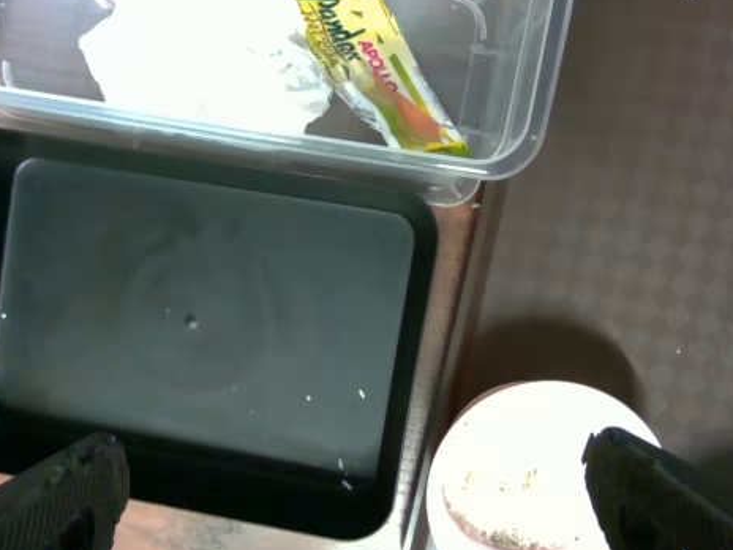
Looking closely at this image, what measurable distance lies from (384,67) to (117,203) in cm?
17.7

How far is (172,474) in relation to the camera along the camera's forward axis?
0.30 meters

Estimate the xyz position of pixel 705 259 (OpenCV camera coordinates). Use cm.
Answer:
(19.1, -0.9, 29.3)

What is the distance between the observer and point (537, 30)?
0.20 metres

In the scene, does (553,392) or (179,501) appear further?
(179,501)

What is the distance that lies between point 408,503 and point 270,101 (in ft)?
0.78

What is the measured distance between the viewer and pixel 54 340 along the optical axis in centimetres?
31.1

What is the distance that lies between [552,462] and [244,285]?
0.656ft

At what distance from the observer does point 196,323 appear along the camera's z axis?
30.7 centimetres

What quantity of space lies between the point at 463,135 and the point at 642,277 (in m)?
0.13

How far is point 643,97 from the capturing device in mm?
292

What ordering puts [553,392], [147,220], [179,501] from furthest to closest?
[147,220] > [179,501] > [553,392]

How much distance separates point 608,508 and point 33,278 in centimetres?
33.6

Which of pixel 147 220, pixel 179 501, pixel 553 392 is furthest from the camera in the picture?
pixel 147 220

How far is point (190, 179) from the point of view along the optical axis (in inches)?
11.90

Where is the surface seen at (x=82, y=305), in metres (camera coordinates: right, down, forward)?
(-0.175, 0.019, 0.309)

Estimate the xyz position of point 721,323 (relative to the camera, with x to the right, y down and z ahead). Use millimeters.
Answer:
(200, 27, 294)

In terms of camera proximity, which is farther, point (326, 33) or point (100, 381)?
point (100, 381)

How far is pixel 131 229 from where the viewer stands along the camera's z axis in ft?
1.00

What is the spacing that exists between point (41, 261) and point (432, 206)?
241 mm

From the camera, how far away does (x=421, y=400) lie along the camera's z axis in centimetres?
30.2

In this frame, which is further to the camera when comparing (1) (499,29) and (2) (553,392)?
(1) (499,29)

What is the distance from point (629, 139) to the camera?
293 mm
